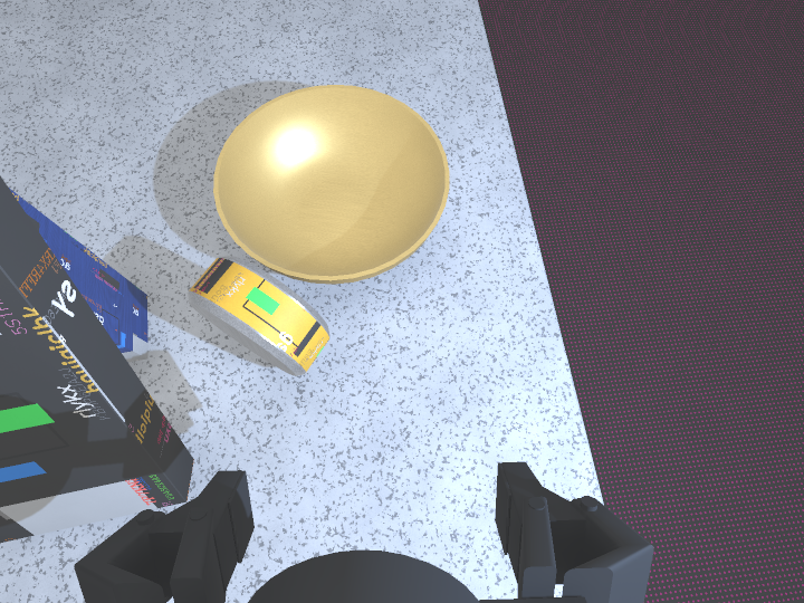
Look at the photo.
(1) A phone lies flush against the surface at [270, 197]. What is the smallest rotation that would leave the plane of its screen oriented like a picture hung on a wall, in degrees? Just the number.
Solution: 52
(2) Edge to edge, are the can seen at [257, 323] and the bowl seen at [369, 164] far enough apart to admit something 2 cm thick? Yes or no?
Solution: No.
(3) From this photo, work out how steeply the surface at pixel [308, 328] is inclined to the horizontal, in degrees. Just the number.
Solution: 59
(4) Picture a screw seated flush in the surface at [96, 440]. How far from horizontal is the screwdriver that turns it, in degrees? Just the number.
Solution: 29
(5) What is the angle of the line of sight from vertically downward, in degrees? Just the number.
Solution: 21
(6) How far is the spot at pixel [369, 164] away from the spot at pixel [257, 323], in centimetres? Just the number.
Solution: 18
